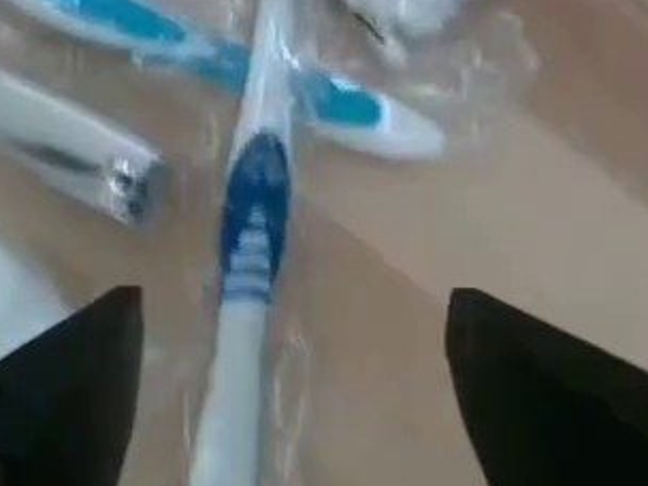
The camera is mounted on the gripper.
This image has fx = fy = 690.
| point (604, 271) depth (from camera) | 15.9 centimetres |
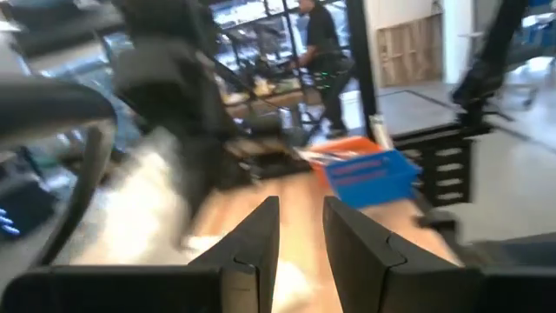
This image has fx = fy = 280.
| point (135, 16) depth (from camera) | 21.9 centimetres |
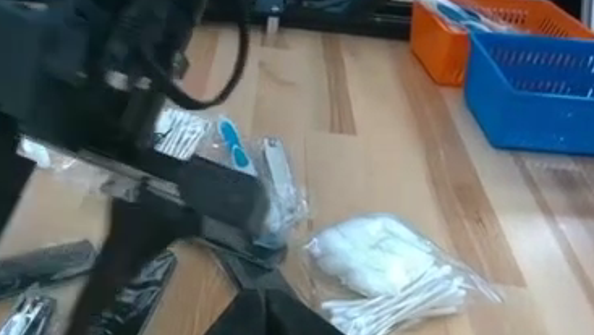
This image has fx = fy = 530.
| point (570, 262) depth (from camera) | 36.0 centimetres |
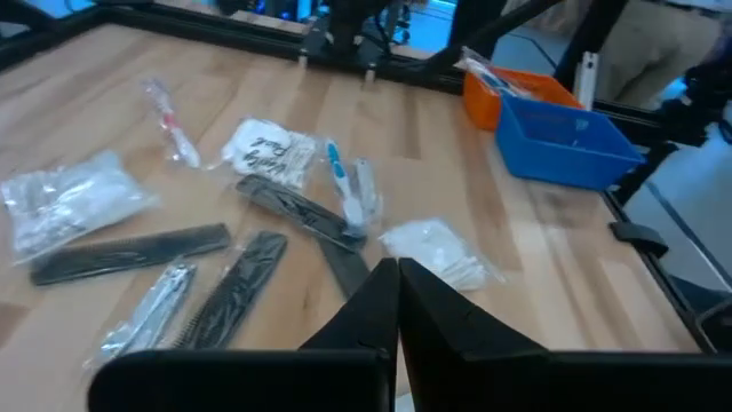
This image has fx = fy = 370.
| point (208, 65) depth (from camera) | 52.5 centimetres |
